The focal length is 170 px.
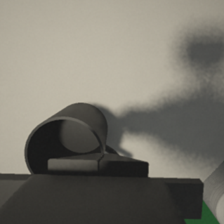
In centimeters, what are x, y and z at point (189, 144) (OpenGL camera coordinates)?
(13.5, -5.5, -29.9)

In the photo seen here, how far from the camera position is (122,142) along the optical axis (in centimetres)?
30.1

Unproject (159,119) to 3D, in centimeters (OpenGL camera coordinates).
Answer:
(8.2, -1.1, -29.1)

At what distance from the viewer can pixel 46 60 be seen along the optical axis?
0.899 ft

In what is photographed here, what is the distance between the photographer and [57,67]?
0.276m

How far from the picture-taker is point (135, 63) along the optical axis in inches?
10.69

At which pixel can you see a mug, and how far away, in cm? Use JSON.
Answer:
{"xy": [67, 136], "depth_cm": 29.7}

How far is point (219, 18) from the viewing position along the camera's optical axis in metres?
0.253

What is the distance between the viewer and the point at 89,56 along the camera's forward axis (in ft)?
0.889

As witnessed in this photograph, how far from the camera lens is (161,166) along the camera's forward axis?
1.014 feet

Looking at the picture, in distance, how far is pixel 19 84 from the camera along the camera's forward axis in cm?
28.3
